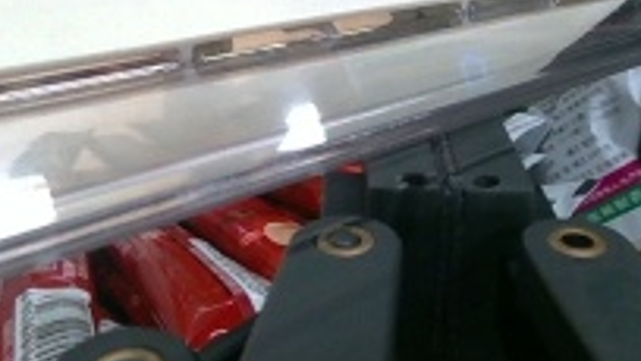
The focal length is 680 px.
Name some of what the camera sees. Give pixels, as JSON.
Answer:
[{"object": "clear lid", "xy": [183, 180]}]

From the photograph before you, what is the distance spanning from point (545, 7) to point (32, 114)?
16.4 centimetres

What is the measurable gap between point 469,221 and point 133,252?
7.7 centimetres

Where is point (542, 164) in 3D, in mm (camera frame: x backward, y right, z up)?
(-217, 72, 5)

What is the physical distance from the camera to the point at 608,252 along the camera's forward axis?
0.240ft

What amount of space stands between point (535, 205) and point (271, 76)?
7.7cm

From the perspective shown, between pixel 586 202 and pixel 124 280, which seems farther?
pixel 586 202

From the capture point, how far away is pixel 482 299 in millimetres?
88

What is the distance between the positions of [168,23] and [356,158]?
0.072 metres

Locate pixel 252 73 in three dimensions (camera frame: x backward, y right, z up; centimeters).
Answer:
(-15.3, -1.5, 2.4)

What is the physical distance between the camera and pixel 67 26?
0.141 m

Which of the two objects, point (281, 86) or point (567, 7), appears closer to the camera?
point (281, 86)

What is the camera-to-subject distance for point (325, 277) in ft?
0.233

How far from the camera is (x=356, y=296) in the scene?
0.221ft

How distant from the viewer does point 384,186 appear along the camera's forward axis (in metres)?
0.090

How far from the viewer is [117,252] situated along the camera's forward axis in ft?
0.468

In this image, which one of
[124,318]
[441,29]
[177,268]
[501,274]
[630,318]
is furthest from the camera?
[441,29]

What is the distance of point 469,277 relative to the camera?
0.088 metres
